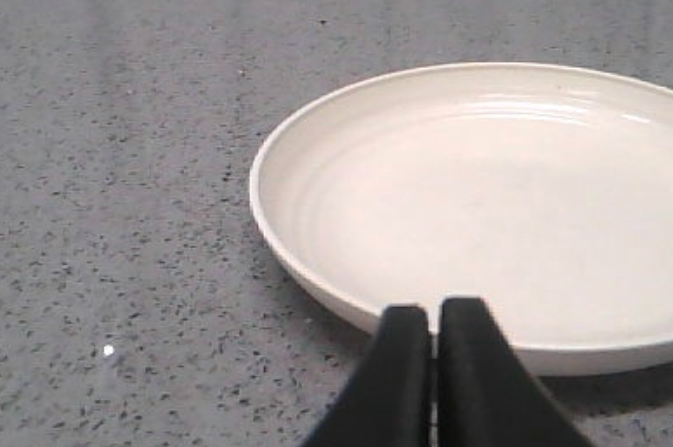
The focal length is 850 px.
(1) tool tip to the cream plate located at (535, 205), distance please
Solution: ~0.209 m
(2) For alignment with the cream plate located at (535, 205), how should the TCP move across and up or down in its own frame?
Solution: right: 0.044 m, down: 0.070 m
